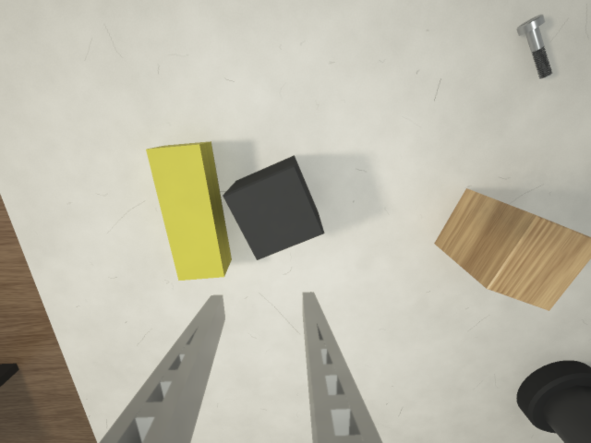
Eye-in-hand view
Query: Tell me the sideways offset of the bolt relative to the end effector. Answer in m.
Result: 0.189 m right
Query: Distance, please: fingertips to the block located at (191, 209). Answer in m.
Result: 0.142 m
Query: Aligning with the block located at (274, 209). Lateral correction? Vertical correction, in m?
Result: 0.000 m right / 0.006 m up
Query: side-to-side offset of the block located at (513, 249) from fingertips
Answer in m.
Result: 0.156 m right
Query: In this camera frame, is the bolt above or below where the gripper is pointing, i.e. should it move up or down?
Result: up
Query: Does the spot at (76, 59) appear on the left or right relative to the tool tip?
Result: left
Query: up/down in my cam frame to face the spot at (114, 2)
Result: up
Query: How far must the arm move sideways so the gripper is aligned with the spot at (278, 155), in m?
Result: 0.002 m right
